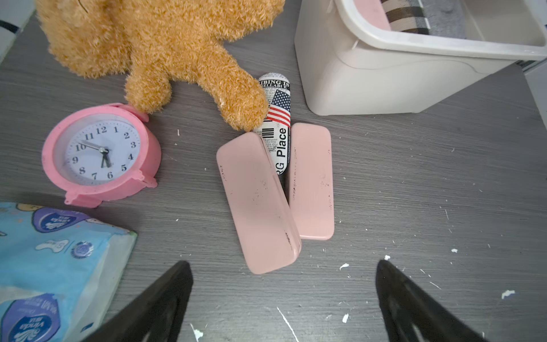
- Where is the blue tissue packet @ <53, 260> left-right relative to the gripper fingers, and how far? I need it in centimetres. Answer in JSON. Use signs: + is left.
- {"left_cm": 19.7}
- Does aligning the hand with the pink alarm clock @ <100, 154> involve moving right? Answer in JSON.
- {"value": false}
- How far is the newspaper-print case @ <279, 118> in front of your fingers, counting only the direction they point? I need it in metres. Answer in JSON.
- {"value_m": 0.224}
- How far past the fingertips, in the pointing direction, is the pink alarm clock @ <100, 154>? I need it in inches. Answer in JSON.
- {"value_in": 5.5}
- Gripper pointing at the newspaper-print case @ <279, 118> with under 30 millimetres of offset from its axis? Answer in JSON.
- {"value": true}
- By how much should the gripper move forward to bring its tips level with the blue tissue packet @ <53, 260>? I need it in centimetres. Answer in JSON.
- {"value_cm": 5.1}
